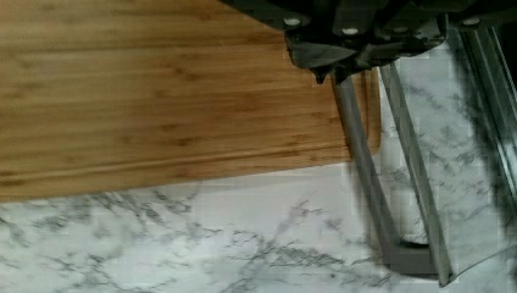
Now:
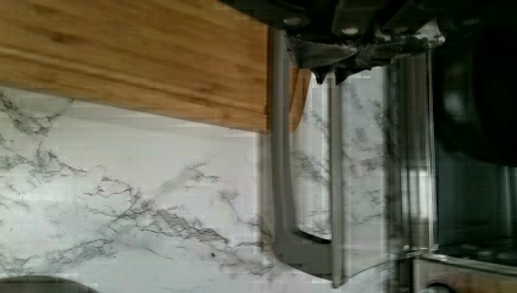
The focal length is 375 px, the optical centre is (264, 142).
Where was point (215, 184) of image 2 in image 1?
[319, 216]
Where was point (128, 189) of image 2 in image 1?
[254, 236]
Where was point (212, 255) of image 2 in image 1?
[332, 276]
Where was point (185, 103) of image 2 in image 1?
[278, 159]
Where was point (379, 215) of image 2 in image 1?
[489, 205]
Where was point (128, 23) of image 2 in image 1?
[222, 114]
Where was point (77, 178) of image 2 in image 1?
[217, 237]
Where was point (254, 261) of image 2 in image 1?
[370, 275]
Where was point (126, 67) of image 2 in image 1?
[229, 147]
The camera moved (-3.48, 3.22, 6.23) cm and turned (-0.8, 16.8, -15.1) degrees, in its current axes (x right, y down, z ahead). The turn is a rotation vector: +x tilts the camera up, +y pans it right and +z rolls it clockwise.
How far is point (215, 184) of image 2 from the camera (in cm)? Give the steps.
In image 1: (319, 216)
Lens distortion: small
With the camera's turn undone = (319, 216) rotated by (0.8, -16.8, 15.1) degrees = (189, 208)
Disparity in x = 189 - 215 = -26 px
Pixels from centre = 189 - 264 = -75 px
Depth = (focal length × move right - pixels from centre × move ahead) / disparity = (375 × (-3.48) - (-75) × 6.23) / (-26) = (-1305 - (-467.25)) / (-26) = -837.75 / (-26) = 32.2 cm
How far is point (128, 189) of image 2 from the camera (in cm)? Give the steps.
In image 1: (254, 236)
Lens distortion: small
With the camera's turn undone = (254, 236) rotated by (0.8, -16.8, 15.1) degrees = (116, 215)
Disparity in y = 215 - 189 = 26 px
Pixels from centre = 215 - 142 = 73 px
Depth = (focal length × move down - pixels from centre × move ahead) / disparity = (375 × 3.22 - 73 × 6.23) / 26 = (1207.5 - 454.79) / 26 = 752.71 / 26 = 29.0 cm
